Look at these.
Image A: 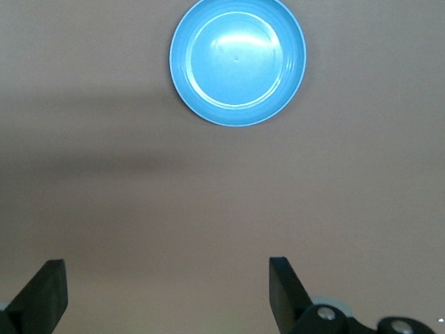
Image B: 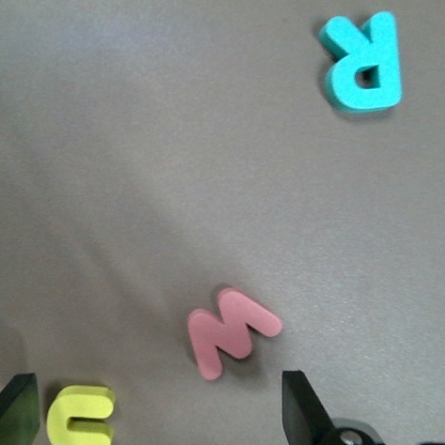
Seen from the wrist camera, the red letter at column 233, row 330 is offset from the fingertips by 2.8 cm right.
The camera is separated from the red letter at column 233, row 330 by 15.5 cm.
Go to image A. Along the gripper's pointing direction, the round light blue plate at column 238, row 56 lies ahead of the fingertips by 36.7 cm.
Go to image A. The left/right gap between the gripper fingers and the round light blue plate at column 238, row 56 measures 8.4 cm right.
